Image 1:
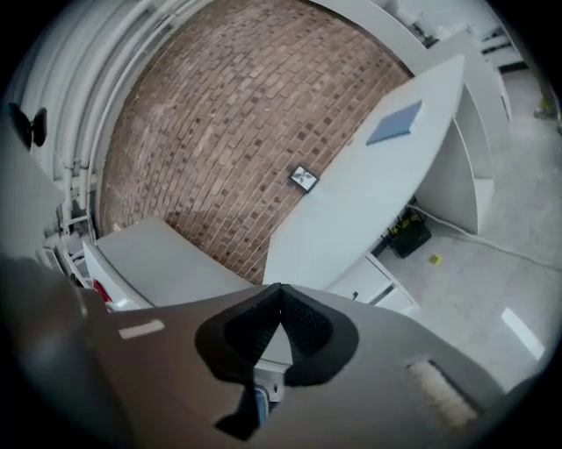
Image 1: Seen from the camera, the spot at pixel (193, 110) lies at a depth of 58.7 centimetres.
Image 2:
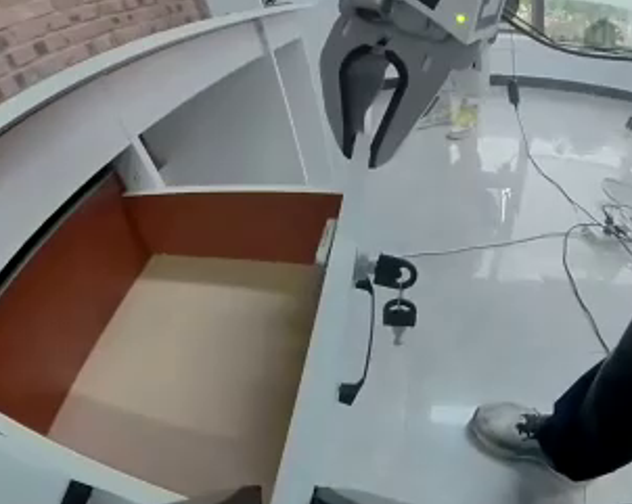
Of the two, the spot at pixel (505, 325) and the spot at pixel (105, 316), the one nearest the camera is the spot at pixel (105, 316).
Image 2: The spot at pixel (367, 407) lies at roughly 65.0 centimetres from the camera.
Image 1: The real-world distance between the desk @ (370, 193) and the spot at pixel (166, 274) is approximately 87.8 centimetres.
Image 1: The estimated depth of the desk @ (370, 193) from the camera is 26.9 centimetres.
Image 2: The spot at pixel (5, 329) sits 19.2 centimetres from the camera.
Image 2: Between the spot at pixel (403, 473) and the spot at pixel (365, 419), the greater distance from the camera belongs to the spot at pixel (365, 419).
